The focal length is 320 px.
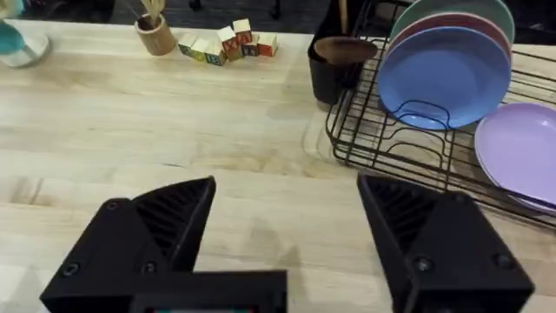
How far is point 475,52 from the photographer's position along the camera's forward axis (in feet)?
1.44

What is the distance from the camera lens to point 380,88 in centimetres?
51.6

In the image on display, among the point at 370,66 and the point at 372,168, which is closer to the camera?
the point at 372,168

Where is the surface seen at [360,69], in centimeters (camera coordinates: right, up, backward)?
(14.1, 14.7, -56.6)

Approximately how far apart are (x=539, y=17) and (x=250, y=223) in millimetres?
2487

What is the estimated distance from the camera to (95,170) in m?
0.53

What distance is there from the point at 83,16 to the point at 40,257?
2079mm

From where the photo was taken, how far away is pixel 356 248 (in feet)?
1.51

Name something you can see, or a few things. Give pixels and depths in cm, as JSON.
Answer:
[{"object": "lilac plate", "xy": [519, 154], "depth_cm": 48.8}, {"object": "rack", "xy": [417, 139], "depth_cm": 53.3}, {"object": "blue plate", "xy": [445, 76], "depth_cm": 48.1}]

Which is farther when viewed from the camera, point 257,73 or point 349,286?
point 257,73

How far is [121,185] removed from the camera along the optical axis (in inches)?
20.47

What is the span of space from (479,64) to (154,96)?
54.4cm

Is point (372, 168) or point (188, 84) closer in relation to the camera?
point (372, 168)

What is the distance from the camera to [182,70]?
626mm

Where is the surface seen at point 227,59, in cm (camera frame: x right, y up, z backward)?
(-10.8, 18.4, -62.9)

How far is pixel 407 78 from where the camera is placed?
1.653ft

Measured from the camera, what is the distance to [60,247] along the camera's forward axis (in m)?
0.48

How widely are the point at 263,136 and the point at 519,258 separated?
41.8 cm
